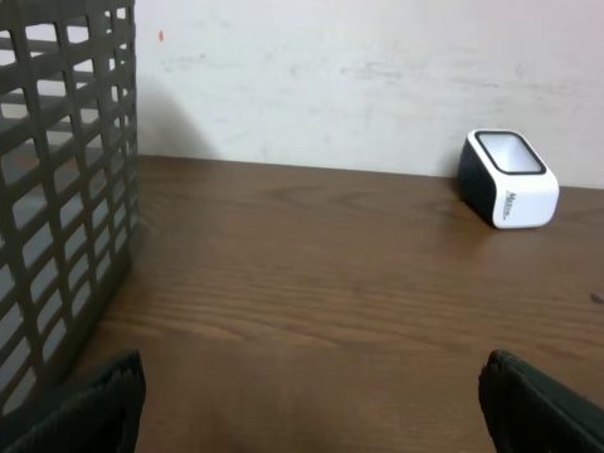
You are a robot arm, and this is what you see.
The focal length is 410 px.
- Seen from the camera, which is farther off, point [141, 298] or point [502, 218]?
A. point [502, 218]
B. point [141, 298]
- A
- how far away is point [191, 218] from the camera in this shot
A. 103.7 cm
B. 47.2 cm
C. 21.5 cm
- B
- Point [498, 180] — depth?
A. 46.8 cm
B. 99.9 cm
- A
